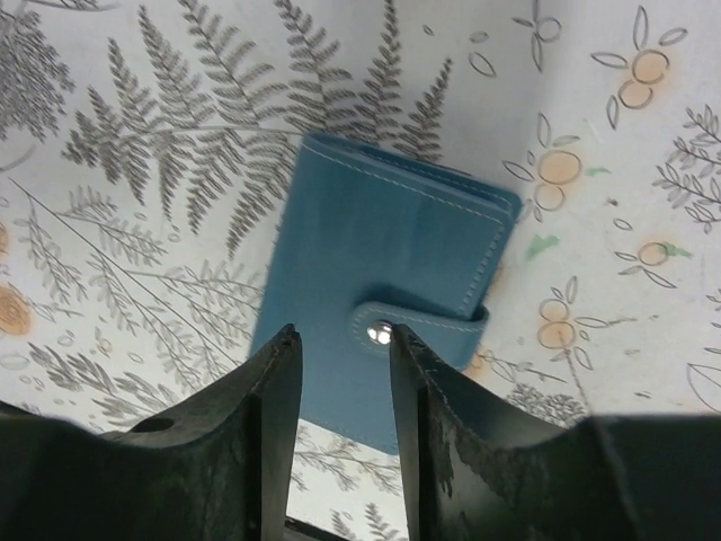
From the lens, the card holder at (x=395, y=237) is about 160 mm away.
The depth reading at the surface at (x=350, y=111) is 168 mm.
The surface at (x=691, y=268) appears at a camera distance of 162 mm.
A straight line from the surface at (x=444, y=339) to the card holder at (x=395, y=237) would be 40 mm long.
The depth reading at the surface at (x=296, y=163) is 160 mm.
